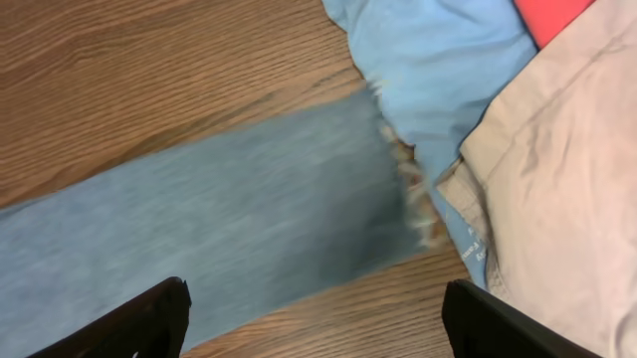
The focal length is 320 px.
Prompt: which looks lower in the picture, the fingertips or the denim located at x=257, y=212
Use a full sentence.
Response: In the picture, the fingertips appear lower than the denim located at x=257, y=212.

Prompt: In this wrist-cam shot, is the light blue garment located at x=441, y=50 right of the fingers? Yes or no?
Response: Yes

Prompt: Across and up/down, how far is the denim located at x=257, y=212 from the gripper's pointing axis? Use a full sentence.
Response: To center the denim located at x=257, y=212 on the tool axis, the gripper moves 4.9 centimeters to the left and 6.5 centimeters down.

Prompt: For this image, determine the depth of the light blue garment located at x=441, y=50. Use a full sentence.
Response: In camera coordinates, the light blue garment located at x=441, y=50 has a depth of 23.3 centimeters.

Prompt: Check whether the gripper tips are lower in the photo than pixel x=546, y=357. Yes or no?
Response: No.

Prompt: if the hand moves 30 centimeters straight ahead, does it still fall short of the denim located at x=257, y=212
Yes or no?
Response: No

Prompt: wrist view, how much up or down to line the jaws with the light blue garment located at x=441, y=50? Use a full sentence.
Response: To bring the jaws onto the light blue garment located at x=441, y=50 vertically in the wrist view, the gripper should travel 5.9 centimeters up.

